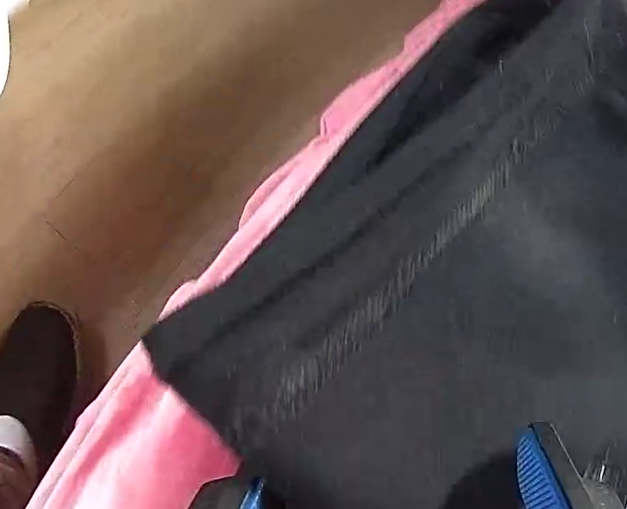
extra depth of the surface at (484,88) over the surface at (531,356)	1 in
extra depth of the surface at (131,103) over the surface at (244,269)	19 in
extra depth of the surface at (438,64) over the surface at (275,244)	2 in
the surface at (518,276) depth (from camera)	5 in
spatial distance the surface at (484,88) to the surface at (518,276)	2 in
